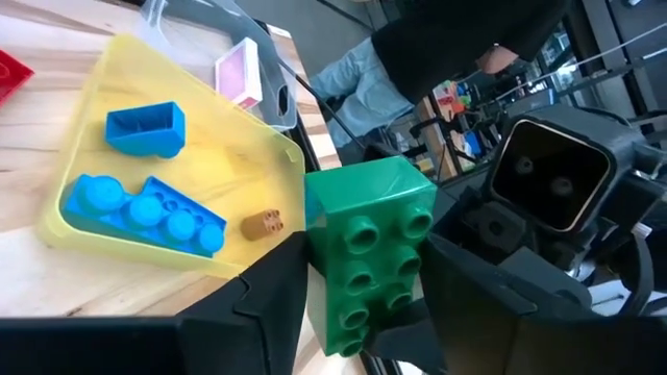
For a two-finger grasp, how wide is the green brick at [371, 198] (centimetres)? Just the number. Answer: 3.0
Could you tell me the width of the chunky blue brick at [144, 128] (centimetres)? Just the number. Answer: 4.8
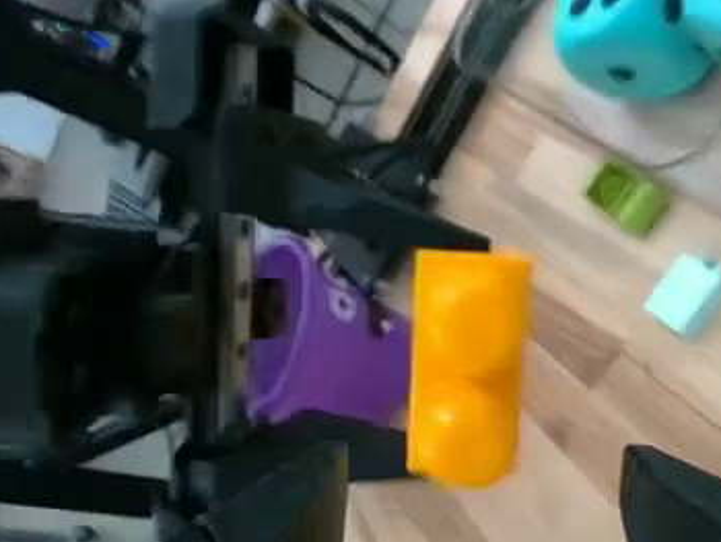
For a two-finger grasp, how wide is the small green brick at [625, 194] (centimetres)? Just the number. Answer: 3.2
